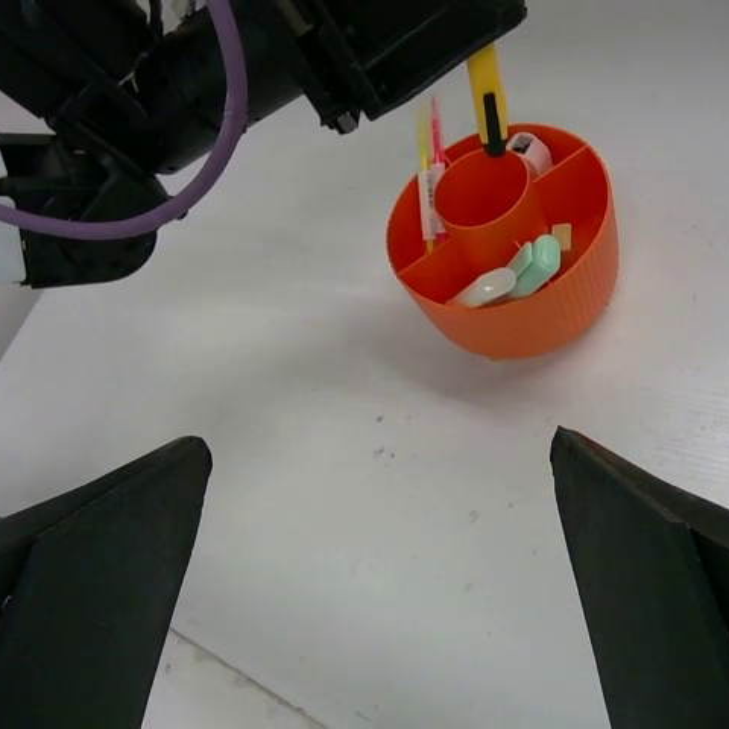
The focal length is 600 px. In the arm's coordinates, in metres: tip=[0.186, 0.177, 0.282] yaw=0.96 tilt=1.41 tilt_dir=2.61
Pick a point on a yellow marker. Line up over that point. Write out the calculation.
Yellow marker: at (482, 64)
Where the gripper would land: (569, 600)
Offset right in the picture ≈ 0.025 m (measured parallel to the ground, though from here the point appears left of the landing spot)
Offset up in the picture ≈ 0.223 m
Picture right, in the arm's axes = (cos(yaw), sin(yaw)) = (cos(0.96), sin(0.96)) = (0.574, 0.819)
Picture up, in the arm's axes = (-sin(yaw), cos(yaw)) = (-0.819, 0.574)
Move = offset right * picture right + offset up * picture up = 0.025 * (0.574, 0.819) + 0.223 * (-0.819, 0.574) = (-0.168, 0.148) m
New position = tip + move = (0.186, 0.177) + (-0.168, 0.148) = (0.018, 0.325) m
Length of the move = sqrt((-0.168)^2 + 0.148^2) = 0.224 m
Lined up before moving (within 0.02 m)? 0.224 >= 0.02, so no
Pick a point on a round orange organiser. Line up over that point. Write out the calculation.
Round orange organiser: at (485, 231)
Where the gripper would land: (569, 600)
Offset right in the picture ≈ -0.002 m
Offset up in the picture ≈ 0.191 m
Picture right, in the arm's axes = (cos(yaw), sin(yaw)) = (cos(0.96), sin(0.96)) = (0.574, 0.819)
Picture up, in the arm's axes = (-sin(yaw), cos(yaw)) = (-0.819, 0.574)
Move = offset right * picture right + offset up * picture up = -0.002 * (0.574, 0.819) + 0.191 * (-0.819, 0.574) = (-0.158, 0.108) m
New position = tip + move = (0.186, 0.177) + (-0.158, 0.108) = (0.028, 0.285) m
Length of the move = sqrt((-0.158)^2 + 0.108^2) = 0.191 m
Lined up before moving (within 0.02 m)? 0.191 >= 0.02, so no
